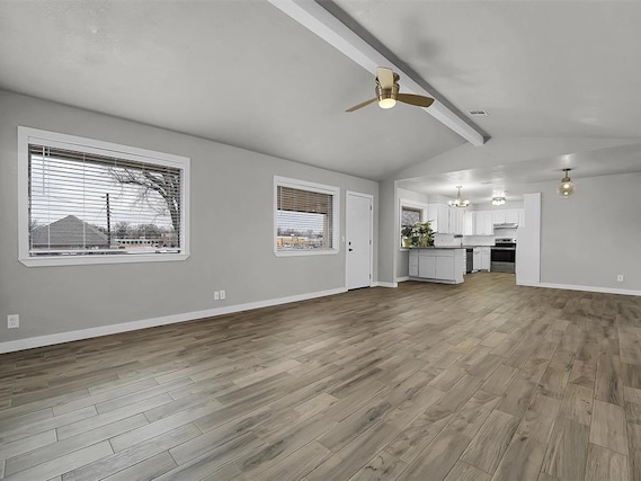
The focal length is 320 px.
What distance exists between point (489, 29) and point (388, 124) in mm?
2253

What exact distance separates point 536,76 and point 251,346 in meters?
3.93

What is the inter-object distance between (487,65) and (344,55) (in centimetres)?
141

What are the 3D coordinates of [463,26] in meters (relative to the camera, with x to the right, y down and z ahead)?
(1.15, -1.72, 2.56)

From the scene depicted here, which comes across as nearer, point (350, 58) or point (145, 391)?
point (145, 391)

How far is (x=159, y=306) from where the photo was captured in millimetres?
4042

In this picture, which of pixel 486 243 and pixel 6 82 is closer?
pixel 6 82

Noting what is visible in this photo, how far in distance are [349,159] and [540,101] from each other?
293 centimetres

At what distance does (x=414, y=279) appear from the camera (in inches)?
334

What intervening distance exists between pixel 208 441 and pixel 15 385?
1804 millimetres

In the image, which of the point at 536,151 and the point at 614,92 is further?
the point at 536,151

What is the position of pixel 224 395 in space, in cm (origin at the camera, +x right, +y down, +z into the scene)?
(-68, 110, 226)

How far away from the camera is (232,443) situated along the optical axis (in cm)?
173

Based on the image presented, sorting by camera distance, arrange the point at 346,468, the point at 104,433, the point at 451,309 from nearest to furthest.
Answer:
the point at 346,468, the point at 104,433, the point at 451,309

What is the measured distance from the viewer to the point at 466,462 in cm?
159

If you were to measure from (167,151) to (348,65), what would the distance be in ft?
8.11

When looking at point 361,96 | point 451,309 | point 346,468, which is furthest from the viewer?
point 451,309

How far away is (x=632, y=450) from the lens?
1691 mm

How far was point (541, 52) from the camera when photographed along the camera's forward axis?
2.75m

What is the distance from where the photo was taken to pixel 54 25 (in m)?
2.43

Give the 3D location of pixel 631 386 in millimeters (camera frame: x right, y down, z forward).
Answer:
(2366, 1115, 2419)

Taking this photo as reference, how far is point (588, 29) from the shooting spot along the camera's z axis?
2380 mm

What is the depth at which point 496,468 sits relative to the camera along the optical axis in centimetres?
155
